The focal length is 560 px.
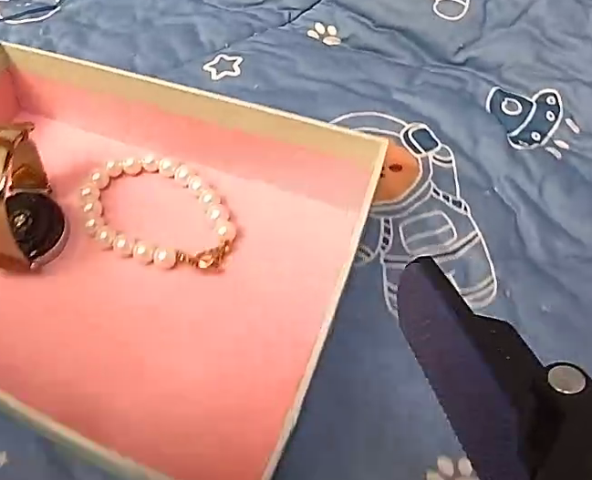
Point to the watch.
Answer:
(12, 211)

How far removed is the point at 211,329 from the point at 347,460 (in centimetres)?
7.5

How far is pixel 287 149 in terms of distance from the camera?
0.786 ft

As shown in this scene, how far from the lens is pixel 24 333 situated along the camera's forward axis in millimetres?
209

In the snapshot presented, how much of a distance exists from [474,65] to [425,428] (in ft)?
0.727

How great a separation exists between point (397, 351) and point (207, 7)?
0.251m

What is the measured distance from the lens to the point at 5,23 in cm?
31.5

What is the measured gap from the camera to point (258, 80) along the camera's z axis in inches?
11.94

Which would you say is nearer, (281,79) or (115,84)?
(115,84)

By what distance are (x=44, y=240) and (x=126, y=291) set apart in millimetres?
43

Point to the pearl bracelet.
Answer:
[158,211]

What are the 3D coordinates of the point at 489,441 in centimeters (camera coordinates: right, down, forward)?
(3.1, 3.3, 8.3)

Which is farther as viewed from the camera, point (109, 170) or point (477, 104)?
point (477, 104)

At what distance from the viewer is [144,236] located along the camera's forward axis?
0.242 m

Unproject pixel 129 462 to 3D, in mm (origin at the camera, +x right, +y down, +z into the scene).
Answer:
(-41, 63, 141)

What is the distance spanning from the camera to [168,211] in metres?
0.251

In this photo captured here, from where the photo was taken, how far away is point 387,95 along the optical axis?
0.306 metres

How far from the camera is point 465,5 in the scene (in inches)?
12.30

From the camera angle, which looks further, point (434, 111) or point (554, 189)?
point (434, 111)
